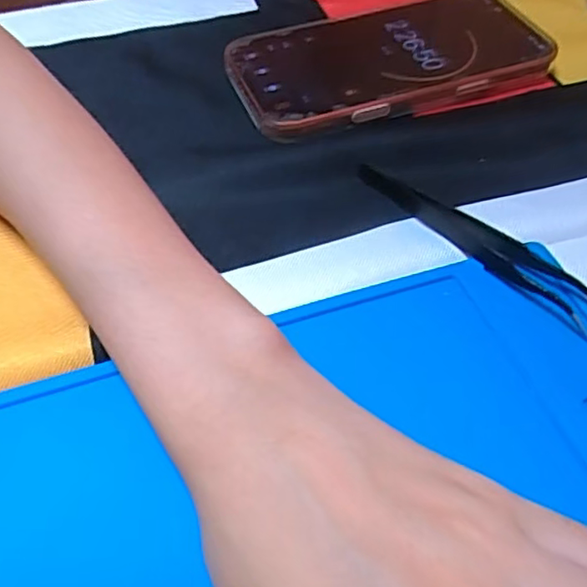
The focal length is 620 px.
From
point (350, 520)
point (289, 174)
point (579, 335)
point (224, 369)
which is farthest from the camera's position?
point (289, 174)

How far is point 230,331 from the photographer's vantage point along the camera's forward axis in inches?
7.17

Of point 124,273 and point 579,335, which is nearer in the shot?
point 124,273

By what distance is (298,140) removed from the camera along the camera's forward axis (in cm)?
29.3

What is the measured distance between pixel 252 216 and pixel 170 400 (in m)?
0.114

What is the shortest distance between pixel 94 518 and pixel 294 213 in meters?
0.142

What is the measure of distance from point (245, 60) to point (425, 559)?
26.8cm

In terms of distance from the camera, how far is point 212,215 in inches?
10.37

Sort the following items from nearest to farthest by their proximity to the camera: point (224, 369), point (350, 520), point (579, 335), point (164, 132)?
point (350, 520) < point (224, 369) < point (579, 335) < point (164, 132)

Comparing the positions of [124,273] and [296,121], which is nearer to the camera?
[124,273]

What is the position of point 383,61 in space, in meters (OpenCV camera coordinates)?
(0.046, -0.119, 0.321)

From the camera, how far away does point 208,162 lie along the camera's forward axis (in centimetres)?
28.9

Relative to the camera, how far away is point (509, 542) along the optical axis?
148 mm

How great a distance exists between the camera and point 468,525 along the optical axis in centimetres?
15.0

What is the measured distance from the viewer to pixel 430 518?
0.152 m

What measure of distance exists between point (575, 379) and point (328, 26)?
23.3 centimetres

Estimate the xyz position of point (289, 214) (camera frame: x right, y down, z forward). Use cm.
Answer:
(-0.2, -3.4, 26.5)

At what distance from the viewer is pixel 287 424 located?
16.7cm

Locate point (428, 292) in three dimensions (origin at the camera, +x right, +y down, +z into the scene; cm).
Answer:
(5.2, 0.0, 24.2)

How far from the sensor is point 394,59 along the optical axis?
1.066 ft

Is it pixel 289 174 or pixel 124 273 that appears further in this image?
pixel 289 174

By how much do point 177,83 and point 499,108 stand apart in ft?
0.558

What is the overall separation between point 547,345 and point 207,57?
0.245 meters
